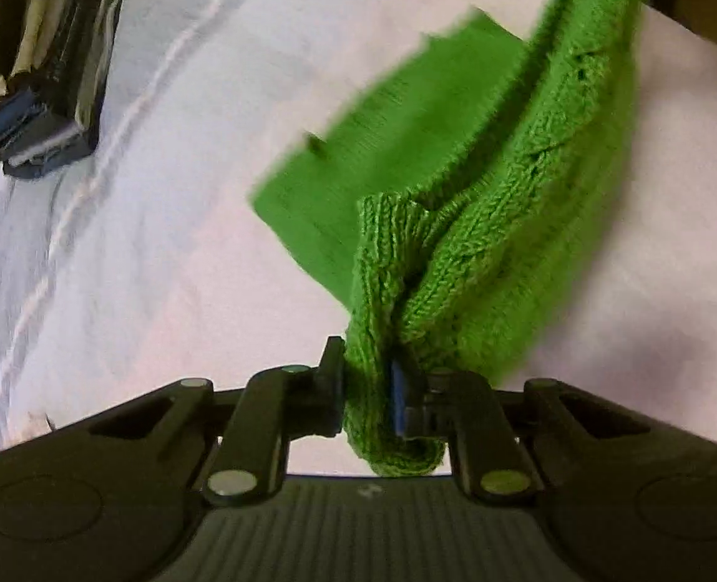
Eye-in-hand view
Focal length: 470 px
Prompt: Check: pixel [148, 41] nearer than 40cm to camera? Reply YES or NO.
Response: NO

Prompt: Depth reading at pixel [289, 344]? Report lengths in centimeters.
Response: 37

Prompt: How much extra distance from the camera does pixel [694, 223] have compared with pixel [235, 463]? Report lengths in centimeters.
Response: 18

Prompt: If you measured from the camera, would pixel [399, 64] or pixel [23, 216] be closer?
Response: pixel [399, 64]

Prompt: How long would a straight line from pixel [399, 64] to pixel [235, 463] be? Report lengths in centimeters.
Response: 35

